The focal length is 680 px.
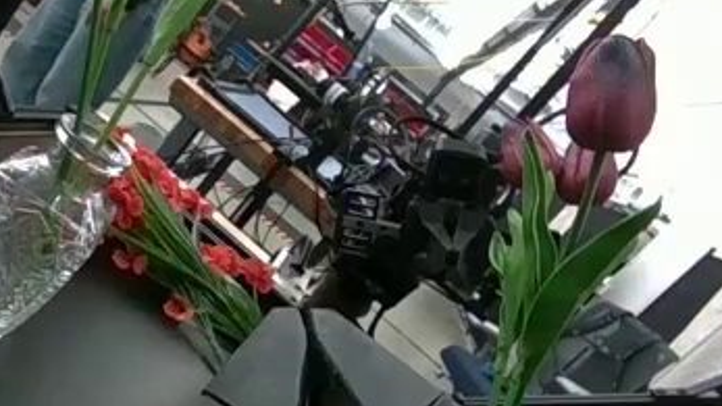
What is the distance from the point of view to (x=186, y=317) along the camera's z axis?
54.7 centimetres

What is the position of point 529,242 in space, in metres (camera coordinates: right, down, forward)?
(0.089, 0.022, 0.385)

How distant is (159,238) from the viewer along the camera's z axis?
56.1 cm

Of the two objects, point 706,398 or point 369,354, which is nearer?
point 369,354

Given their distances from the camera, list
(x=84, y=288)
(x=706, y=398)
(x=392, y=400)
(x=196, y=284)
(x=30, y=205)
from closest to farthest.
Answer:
(x=392, y=400)
(x=30, y=205)
(x=84, y=288)
(x=196, y=284)
(x=706, y=398)

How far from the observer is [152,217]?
1.836ft

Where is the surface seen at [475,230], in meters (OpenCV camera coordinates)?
(0.090, 0.022, 0.568)

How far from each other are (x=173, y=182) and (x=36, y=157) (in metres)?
0.310

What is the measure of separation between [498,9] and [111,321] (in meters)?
5.150

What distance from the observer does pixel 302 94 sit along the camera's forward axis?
302.6cm

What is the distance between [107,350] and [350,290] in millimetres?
323

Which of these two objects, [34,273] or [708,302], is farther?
[708,302]

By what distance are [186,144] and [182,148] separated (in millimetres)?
16

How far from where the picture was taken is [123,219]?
1.799 feet

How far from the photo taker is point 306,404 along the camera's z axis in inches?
3.48

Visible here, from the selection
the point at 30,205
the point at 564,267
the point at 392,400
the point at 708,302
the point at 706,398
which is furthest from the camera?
the point at 708,302

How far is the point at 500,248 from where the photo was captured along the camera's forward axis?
409 mm

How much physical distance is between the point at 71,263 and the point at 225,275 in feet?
0.811

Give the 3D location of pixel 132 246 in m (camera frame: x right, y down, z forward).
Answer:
(-0.196, 0.037, 0.556)

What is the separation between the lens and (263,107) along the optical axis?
7.542 ft

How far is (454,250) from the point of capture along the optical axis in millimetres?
537

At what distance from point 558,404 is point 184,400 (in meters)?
0.427

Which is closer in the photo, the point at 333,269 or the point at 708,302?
the point at 333,269
